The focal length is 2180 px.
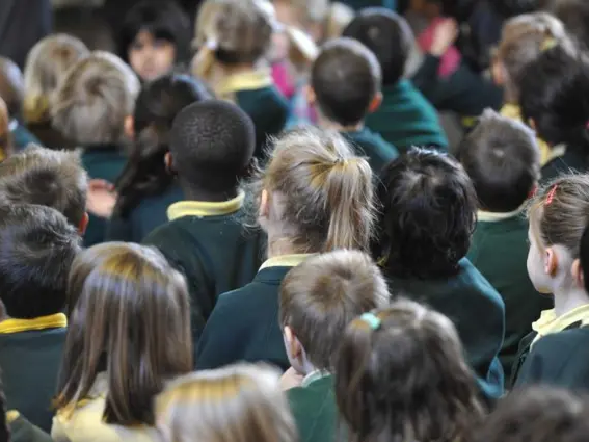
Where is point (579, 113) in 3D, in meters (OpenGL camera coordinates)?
(0.81, 0.31, -6.23)

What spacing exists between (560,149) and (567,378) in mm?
2806

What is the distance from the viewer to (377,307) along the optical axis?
12.1 feet

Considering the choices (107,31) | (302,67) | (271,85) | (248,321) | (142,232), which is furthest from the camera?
(107,31)

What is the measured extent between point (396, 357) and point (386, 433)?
0.11 meters

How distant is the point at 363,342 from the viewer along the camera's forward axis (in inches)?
123

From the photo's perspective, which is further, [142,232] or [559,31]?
[559,31]

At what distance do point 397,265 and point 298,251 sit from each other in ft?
0.72

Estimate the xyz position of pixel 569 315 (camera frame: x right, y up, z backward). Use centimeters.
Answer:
(52, -18, -412)

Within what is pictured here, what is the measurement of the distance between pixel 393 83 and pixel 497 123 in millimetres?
2627

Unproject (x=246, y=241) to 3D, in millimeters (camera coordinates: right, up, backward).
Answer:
(-115, -50, -5258)

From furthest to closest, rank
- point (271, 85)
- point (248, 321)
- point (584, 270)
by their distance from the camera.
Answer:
point (271, 85), point (248, 321), point (584, 270)

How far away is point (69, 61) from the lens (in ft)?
27.2

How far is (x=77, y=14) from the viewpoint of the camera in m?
15.0

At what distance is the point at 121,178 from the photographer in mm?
6157

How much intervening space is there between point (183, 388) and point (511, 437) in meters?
0.54

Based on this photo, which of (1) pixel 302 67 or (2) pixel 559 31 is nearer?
(2) pixel 559 31

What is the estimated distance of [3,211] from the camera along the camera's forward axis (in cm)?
445

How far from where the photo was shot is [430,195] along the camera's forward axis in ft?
14.4

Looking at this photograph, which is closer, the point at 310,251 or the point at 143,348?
the point at 143,348

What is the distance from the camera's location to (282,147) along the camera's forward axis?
4.68 m

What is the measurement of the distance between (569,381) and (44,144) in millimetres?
4938

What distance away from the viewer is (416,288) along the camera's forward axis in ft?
14.4
